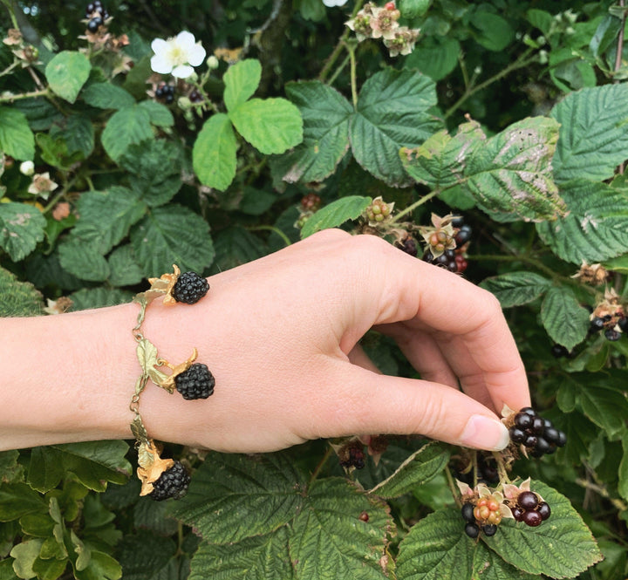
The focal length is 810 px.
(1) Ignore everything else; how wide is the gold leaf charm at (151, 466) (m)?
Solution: roughly 0.012 metres
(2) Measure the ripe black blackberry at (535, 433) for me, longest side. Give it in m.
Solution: roughly 0.020 metres
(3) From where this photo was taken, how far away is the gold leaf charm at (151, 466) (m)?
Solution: roughly 0.286 metres
